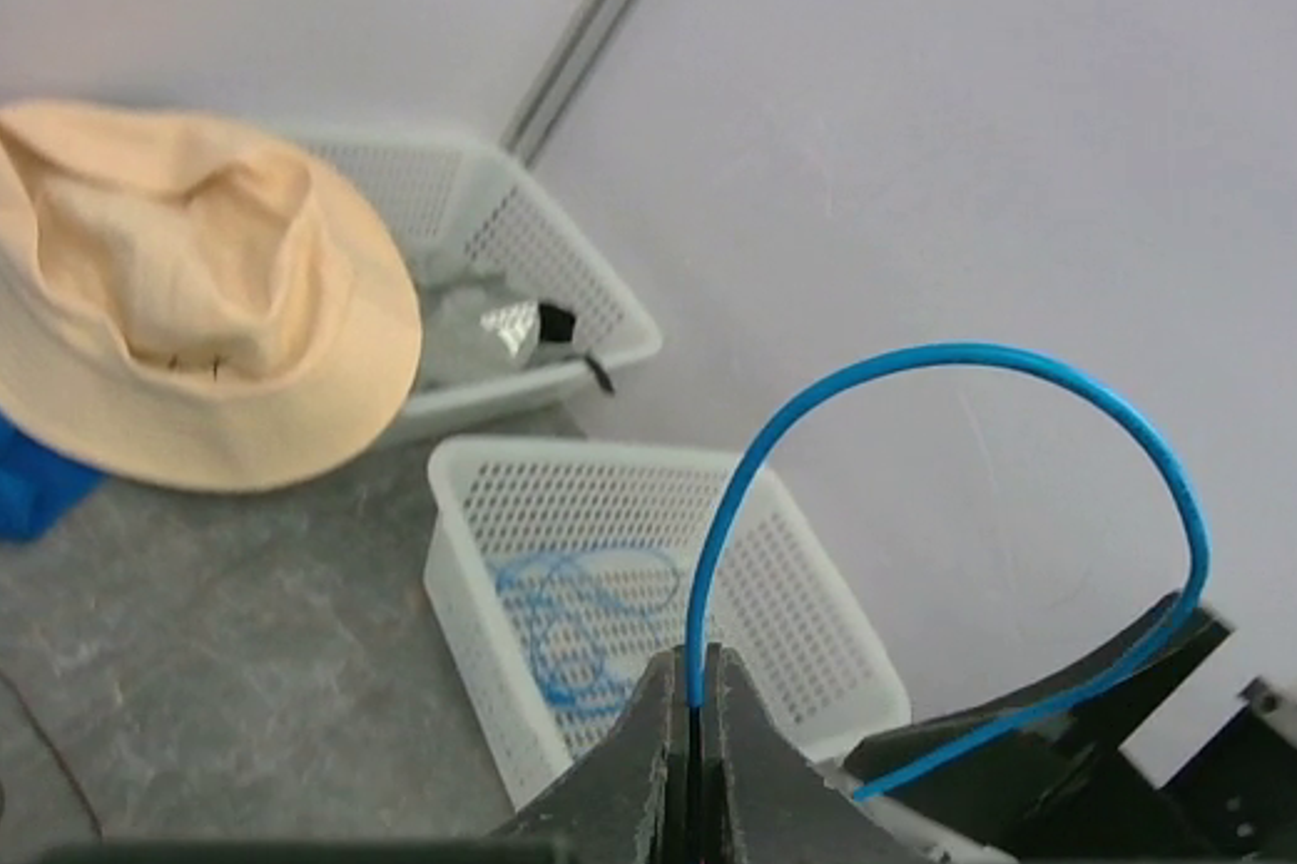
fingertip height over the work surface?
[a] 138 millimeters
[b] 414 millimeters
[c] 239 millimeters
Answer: b
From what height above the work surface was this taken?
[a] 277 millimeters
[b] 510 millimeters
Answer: b
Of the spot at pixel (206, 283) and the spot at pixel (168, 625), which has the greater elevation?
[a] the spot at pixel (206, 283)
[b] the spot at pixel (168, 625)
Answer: a
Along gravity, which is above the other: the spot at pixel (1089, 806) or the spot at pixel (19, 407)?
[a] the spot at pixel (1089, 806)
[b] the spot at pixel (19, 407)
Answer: a
